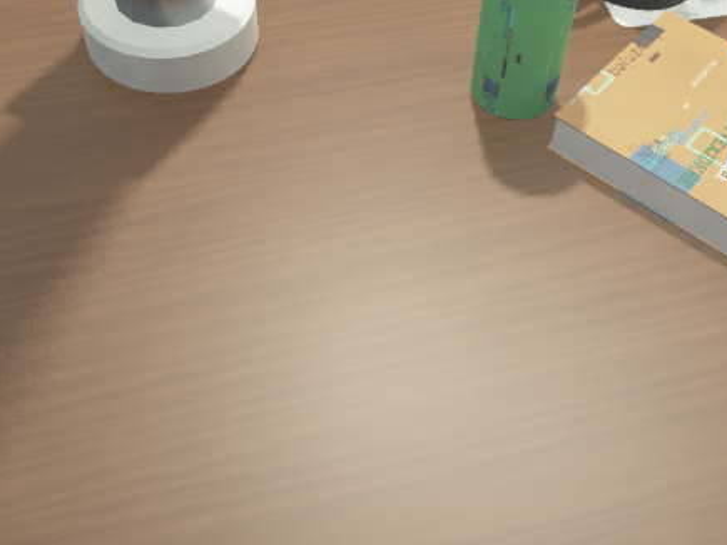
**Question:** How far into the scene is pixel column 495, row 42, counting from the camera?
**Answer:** ~56.8 cm

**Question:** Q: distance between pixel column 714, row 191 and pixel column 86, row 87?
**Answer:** ~37.5 cm

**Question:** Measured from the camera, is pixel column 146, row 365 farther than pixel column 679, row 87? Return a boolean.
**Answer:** false

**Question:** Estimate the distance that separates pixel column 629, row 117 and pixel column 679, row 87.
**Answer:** ~4.3 cm

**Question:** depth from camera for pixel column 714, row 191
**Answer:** ~54.3 cm

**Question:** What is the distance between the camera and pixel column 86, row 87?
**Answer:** ~62.1 cm

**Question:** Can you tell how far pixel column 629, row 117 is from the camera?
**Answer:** ~57.6 cm

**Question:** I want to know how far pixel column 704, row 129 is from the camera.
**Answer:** ~57.2 cm

